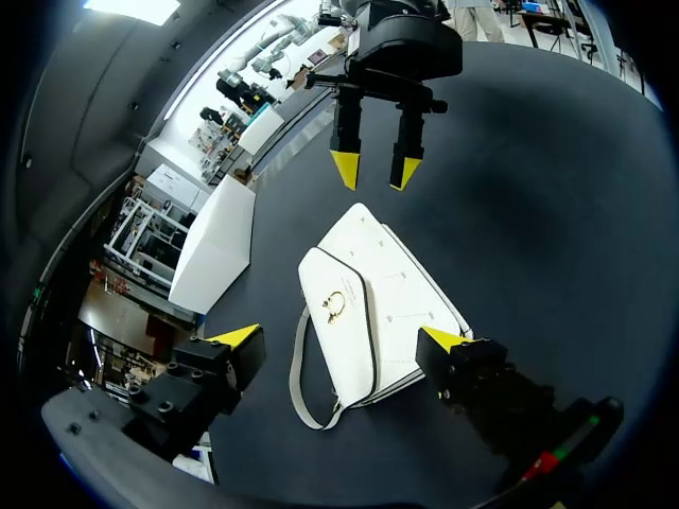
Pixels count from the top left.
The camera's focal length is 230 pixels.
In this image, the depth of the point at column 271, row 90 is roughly 3.81 metres.
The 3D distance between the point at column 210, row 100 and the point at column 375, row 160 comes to 5.63 metres.
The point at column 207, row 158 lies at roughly 4.49 metres from the camera.
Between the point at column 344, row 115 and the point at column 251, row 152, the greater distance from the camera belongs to the point at column 251, row 152.
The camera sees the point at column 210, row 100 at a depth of 3.69 metres.
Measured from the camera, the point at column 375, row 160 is 0.41 metres away.
